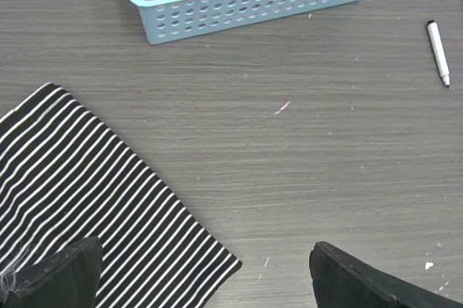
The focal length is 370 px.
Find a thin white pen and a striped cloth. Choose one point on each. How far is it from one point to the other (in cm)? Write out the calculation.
Thin white pen: pixel (431, 26), depth ≈ 44.1 cm
Striped cloth: pixel (43, 181), depth ≈ 37.0 cm
Difference in the image plane ≈ 47.7 cm
Depth difference = 44.1 − 37.0 = 7.1 cm
Distance = √(difference in the image plane² + depth difference²) = √(47.7² + 7.1²) = 48.2 cm
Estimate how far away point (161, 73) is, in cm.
41.2
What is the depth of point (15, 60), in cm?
40.0
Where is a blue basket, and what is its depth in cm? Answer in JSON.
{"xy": [177, 17], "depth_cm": 36.9}
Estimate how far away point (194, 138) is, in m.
0.405
